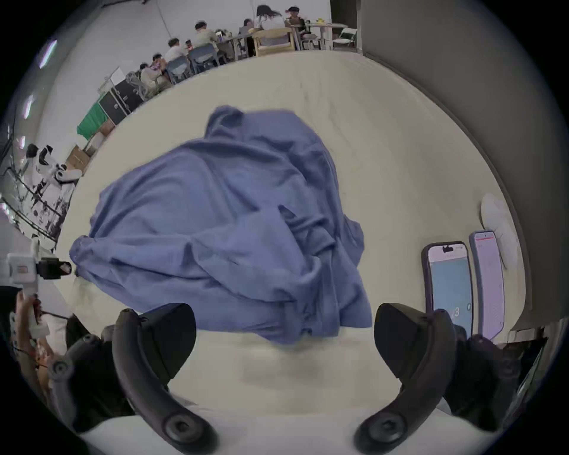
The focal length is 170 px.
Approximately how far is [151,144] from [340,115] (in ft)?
1.73

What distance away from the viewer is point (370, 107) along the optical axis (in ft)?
0.93

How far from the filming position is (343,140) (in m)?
0.24

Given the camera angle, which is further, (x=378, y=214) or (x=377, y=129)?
(x=377, y=129)

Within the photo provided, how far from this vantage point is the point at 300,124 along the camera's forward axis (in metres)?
0.27

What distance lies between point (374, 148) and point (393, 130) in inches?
3.54

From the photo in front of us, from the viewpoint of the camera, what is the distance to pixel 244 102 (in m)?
0.35

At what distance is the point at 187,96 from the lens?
520 mm

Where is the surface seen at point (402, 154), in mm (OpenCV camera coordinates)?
(197, -123, 218)

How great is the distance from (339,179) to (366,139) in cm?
11.1

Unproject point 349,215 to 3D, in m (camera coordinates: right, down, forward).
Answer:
(0.077, -0.014, 0.190)

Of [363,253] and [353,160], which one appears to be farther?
[353,160]

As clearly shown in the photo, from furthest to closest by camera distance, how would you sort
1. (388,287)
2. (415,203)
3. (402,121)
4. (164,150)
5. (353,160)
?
(164,150)
(402,121)
(353,160)
(415,203)
(388,287)

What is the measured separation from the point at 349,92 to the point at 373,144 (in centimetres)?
22.4

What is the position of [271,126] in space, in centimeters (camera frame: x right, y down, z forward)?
(-2.4, -18.5, 27.2)

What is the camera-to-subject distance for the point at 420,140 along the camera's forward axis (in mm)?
229

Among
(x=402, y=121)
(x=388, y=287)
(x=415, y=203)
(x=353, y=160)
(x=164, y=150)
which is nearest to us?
(x=388, y=287)

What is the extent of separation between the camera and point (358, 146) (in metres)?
0.23

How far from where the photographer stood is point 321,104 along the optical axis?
300 mm

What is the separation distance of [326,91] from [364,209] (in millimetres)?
355

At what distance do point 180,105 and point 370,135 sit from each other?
0.71 metres

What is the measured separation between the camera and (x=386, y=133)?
243 millimetres
